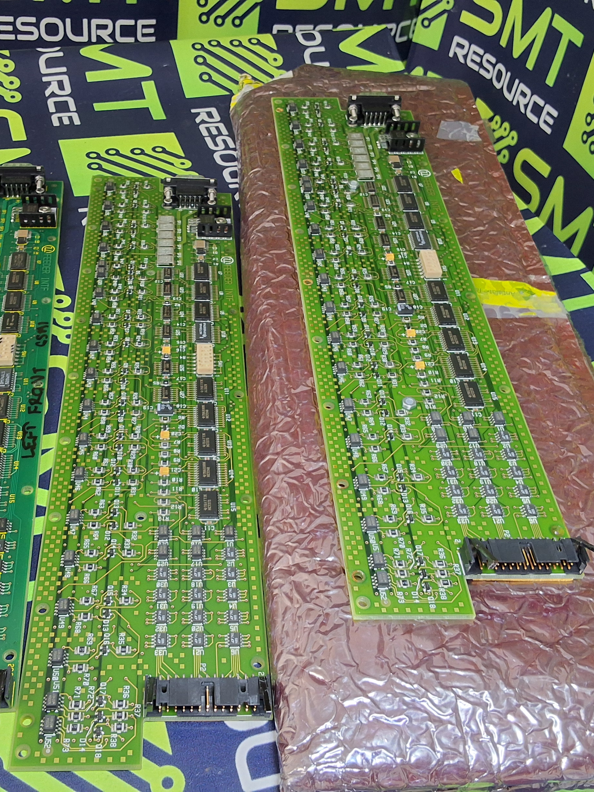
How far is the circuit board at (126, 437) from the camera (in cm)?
38.1
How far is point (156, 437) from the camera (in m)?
0.373
